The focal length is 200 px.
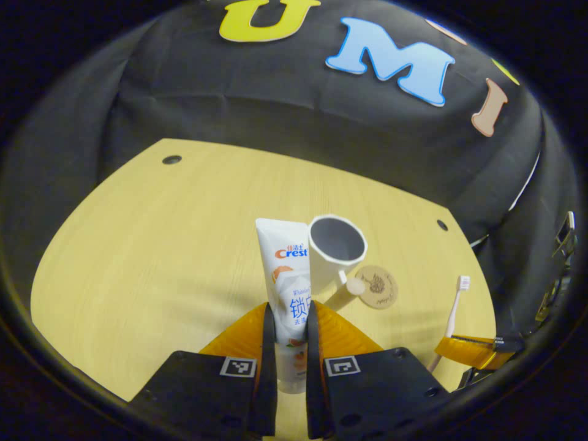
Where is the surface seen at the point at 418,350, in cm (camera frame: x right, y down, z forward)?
(22.5, 25.8, 21.8)

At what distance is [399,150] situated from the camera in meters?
0.515

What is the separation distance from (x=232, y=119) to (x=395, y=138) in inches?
19.75

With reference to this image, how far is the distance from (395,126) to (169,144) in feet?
2.412

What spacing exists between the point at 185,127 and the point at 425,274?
2.831 ft

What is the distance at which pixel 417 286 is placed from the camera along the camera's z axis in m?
0.338

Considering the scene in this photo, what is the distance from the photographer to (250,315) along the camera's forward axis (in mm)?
117

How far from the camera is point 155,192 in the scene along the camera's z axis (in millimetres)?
361

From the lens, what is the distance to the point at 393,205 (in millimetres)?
540

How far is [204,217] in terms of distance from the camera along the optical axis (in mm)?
346

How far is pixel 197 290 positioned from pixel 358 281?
8.38 inches

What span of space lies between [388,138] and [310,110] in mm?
246

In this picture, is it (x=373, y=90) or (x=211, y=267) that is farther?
(x=373, y=90)

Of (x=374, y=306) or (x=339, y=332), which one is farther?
(x=374, y=306)

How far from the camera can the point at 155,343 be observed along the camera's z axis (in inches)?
6.06

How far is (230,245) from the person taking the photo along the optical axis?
31.2 centimetres

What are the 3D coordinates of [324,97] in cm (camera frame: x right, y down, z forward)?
(8.6, -39.1, 44.1)

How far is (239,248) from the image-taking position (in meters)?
0.313

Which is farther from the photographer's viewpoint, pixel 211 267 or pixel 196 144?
pixel 196 144

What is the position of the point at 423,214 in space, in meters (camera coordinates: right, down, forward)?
(0.443, -0.029, 0.566)

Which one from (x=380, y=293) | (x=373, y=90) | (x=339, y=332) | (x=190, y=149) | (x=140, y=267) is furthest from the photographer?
(x=190, y=149)

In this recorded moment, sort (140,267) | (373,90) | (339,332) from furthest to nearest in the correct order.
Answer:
(373,90) → (140,267) → (339,332)

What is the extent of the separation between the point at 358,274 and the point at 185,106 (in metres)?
0.734
